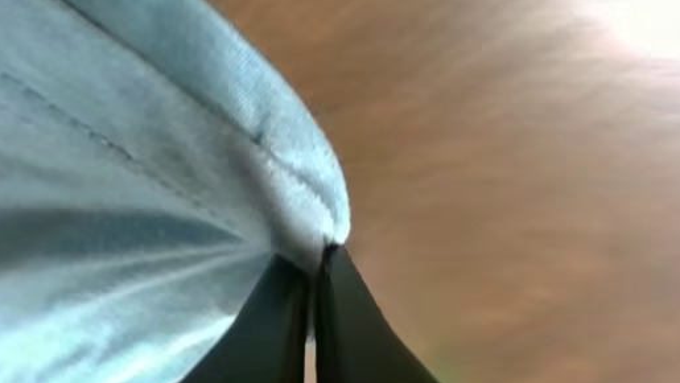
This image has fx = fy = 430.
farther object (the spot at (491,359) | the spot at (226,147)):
the spot at (491,359)
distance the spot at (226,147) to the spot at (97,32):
3 cm
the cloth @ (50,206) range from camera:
8 cm
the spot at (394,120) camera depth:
8 cm
